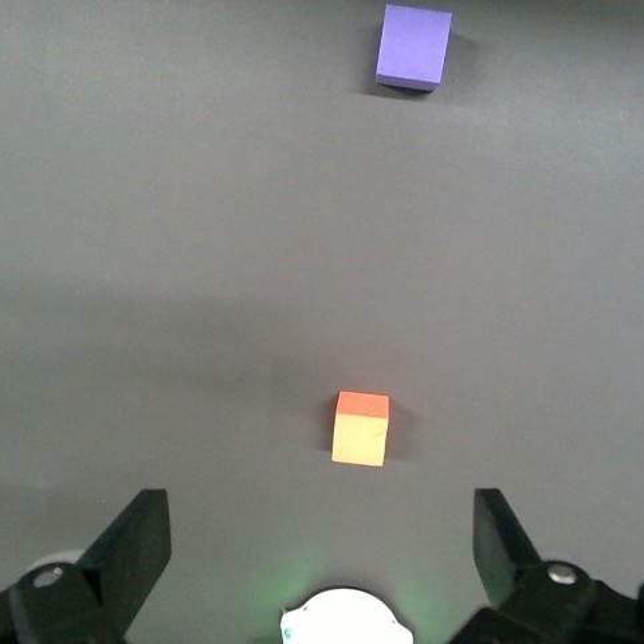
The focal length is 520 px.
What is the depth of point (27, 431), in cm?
69.0
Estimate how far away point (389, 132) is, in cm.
55.5
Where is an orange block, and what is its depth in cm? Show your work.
Position in the image: (361, 425)
Endpoints: (356, 465), (364, 393)
Size in pixels = √((364 − 356)² + (465 − 393)²) = 72 px
Actual size ≈ 8.6 cm
Distance = focal length × actual size ÷ size in pixels = 520 × 8.6 ÷ 72 = 62.1 cm
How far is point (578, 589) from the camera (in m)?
0.10
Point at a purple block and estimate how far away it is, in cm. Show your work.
Position in the image: (415, 46)
Endpoints: (380, 43), (445, 54)
Size in pixels = √((445 − 380)² + (54 − 43)²) = 66 px
Actual size ≈ 6.1 cm
Distance = focal length × actual size ÷ size in pixels = 520 × 6.1 ÷ 66 = 48.1 cm
